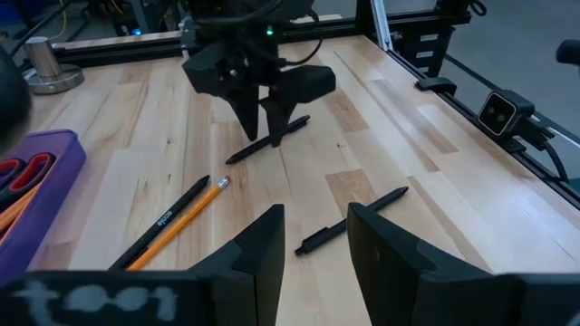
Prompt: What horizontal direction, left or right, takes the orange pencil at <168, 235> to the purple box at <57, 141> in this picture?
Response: Left

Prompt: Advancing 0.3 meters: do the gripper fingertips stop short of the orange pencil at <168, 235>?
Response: Nope

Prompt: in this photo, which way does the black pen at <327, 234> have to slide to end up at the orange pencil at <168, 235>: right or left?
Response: Left

